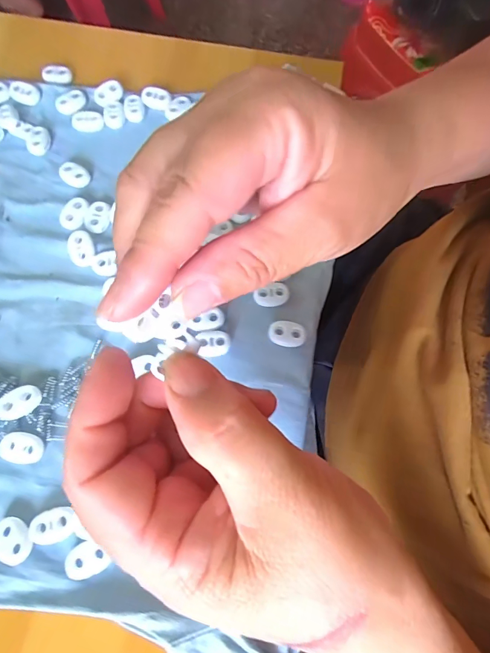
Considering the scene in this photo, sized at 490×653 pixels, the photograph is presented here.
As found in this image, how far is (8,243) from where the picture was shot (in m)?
0.240

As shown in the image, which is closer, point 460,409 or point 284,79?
point 284,79

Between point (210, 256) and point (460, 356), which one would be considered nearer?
point (210, 256)

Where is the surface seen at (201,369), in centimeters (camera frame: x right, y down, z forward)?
(-1.4, 1.4, 12.1)

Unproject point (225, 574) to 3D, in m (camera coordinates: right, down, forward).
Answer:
(-0.005, 0.068, 0.099)

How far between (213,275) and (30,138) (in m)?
0.238

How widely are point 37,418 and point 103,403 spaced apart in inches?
4.65

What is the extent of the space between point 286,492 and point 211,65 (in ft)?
1.153

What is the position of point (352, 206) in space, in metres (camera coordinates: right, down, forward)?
(0.036, -0.040, 0.121)

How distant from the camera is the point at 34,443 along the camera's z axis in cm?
19.8

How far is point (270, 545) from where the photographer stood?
0.100 m

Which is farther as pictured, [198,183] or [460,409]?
[460,409]

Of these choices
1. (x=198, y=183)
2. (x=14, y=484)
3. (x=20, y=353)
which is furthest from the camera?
(x=20, y=353)

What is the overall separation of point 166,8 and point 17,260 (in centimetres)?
122.9

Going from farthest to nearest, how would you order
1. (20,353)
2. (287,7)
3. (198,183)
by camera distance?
1. (287,7)
2. (20,353)
3. (198,183)

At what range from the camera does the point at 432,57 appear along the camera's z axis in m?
0.466

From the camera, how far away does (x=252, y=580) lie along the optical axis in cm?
9.9

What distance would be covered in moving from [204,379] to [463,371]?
0.468 feet

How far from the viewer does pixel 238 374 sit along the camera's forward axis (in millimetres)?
215

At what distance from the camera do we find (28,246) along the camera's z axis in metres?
0.240

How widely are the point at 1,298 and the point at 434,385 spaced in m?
0.257

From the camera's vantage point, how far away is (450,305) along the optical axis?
0.212 m

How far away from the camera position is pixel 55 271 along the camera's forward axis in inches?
9.23
